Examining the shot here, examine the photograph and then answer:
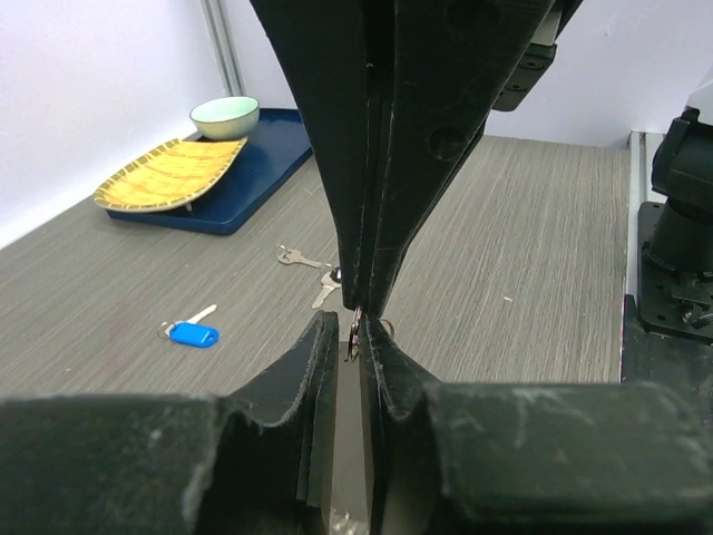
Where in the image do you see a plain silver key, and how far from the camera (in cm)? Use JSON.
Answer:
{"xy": [292, 258], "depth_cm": 48.3}

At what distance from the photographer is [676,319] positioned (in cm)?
36.1

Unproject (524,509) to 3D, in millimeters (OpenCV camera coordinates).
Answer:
(11, 16, 29)

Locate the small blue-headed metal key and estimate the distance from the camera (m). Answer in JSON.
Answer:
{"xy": [191, 332], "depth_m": 0.405}

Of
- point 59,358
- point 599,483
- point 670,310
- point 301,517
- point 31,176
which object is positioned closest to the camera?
point 599,483

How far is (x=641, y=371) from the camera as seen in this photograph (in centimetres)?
33.4

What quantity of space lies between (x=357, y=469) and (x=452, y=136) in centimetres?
26.2

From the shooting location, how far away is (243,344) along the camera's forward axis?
0.392 meters

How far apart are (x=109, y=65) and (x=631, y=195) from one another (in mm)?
757

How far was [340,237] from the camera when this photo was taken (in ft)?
0.425

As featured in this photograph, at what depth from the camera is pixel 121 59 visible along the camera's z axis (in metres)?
0.680

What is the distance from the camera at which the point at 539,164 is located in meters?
0.597

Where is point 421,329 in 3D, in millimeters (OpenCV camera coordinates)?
(57, 53, 387)

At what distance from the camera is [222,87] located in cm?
87.6

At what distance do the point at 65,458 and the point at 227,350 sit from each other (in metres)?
0.374

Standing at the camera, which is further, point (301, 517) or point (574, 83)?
point (574, 83)

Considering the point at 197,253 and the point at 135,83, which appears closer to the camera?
the point at 197,253

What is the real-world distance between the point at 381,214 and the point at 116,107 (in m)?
0.732

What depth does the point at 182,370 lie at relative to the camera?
0.376 m

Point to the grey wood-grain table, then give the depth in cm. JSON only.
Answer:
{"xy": [535, 244], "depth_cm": 46.4}
